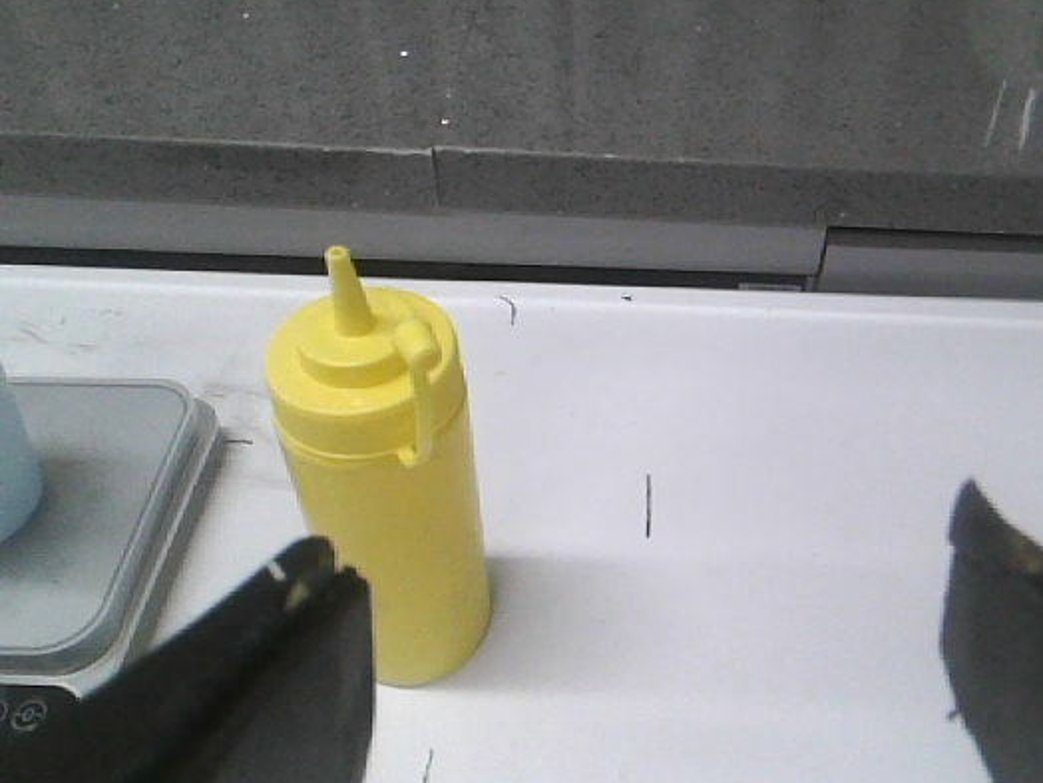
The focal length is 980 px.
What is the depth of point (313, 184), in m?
0.534
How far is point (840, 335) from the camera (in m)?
0.565
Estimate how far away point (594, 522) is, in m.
0.462
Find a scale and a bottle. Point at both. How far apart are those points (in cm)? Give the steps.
Scale: pixel (126, 449), depth ≈ 43.4 cm
Bottle: pixel (369, 395), depth ≈ 29.4 cm
Difference in the image plane ≈ 14.7 cm
Depth difference = 43.4 - 29.4 = 14.0 cm
Total distance = √(difference in the image plane² + depth difference²) = √(14.7² + 14.0²) = 20.3 cm
